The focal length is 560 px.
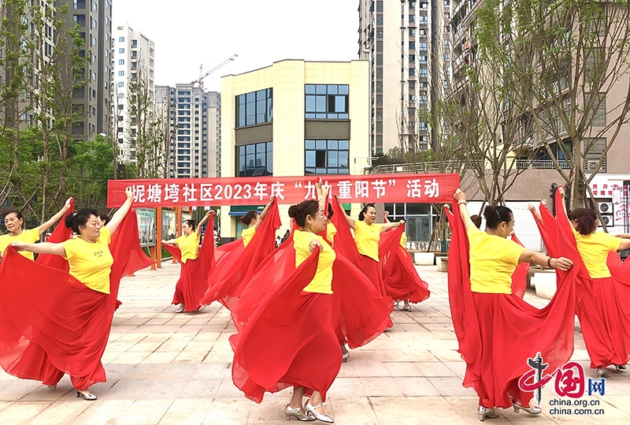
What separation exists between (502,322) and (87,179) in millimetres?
31806

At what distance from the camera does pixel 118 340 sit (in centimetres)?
770

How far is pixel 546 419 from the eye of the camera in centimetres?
438

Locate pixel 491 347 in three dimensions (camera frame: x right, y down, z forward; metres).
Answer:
(1.39, 1.06, 4.45)

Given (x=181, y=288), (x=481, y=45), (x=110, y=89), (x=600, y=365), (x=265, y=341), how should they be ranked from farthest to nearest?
1. (x=110, y=89)
2. (x=481, y=45)
3. (x=181, y=288)
4. (x=600, y=365)
5. (x=265, y=341)

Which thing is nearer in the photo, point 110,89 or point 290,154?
point 290,154

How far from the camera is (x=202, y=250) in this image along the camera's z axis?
1067cm

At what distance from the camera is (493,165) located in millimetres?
15945

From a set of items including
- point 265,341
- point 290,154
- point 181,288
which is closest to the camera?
point 265,341

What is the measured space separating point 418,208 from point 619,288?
94.2ft

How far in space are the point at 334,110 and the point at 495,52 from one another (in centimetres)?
2294

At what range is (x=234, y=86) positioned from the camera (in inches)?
1460

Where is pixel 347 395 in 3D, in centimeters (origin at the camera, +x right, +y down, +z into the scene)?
(29, 164, 507)

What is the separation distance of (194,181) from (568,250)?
6260mm

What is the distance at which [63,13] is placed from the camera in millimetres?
15922

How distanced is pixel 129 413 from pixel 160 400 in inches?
15.5

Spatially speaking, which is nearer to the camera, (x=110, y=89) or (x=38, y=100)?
(x=38, y=100)

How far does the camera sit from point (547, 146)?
11219mm

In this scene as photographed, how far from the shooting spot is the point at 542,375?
4.31 meters

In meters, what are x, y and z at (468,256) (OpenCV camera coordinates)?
(1.32, 0.38, 4.86)

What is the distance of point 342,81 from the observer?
34656 mm

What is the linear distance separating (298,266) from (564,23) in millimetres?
8938
